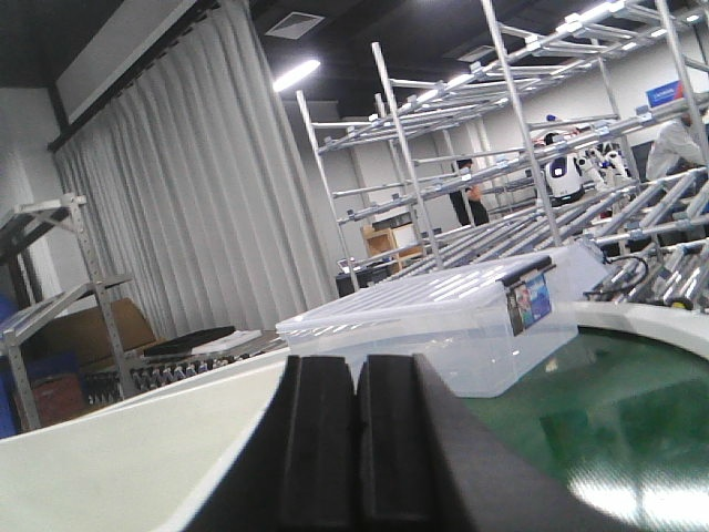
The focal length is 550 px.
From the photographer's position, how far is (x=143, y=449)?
498 millimetres

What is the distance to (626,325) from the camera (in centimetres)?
96.8

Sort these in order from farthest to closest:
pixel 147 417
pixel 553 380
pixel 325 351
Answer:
pixel 325 351, pixel 553 380, pixel 147 417

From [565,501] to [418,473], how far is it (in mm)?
22

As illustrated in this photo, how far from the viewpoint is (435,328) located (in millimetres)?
906

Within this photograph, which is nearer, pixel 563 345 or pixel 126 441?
pixel 126 441

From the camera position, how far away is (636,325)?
0.947 meters

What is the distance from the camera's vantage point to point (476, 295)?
850 mm

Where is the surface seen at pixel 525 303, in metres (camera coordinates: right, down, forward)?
(0.291, 0.092, 0.933)

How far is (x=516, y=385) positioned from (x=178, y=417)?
0.582 meters

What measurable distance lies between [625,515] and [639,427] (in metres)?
0.171

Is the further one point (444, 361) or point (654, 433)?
point (444, 361)

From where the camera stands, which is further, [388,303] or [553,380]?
[388,303]

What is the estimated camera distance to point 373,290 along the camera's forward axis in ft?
4.582

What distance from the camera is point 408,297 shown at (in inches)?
44.39

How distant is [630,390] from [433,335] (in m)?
0.299

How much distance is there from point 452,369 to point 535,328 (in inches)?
6.59

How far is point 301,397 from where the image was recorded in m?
0.099

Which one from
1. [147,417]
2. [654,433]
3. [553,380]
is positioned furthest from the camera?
[553,380]

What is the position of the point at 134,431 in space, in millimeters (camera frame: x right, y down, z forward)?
(-197, 165, 499)

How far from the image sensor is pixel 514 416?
77.8 centimetres

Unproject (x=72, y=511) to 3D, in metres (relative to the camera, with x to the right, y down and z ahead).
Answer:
(-0.256, 0.240, 0.506)

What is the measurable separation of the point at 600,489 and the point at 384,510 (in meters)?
0.558
